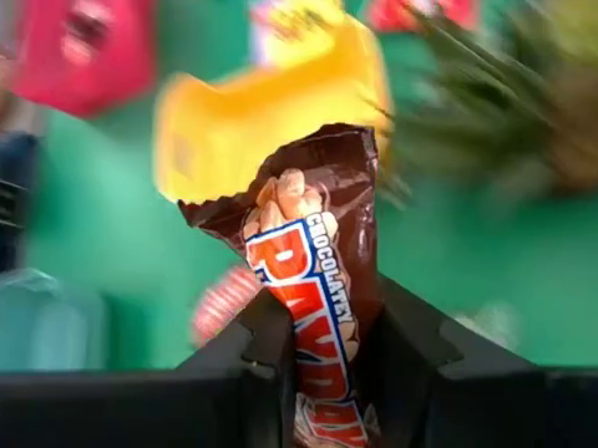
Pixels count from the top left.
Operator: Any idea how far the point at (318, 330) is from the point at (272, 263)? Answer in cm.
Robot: 1.5 cm
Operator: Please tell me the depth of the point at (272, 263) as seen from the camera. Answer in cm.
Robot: 7.6 cm
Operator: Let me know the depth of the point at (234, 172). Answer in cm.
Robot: 32.1 cm
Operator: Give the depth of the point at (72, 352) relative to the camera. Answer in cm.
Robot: 33.6 cm
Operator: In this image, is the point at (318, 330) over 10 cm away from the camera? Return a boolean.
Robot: False
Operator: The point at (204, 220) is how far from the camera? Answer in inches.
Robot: 3.3 in
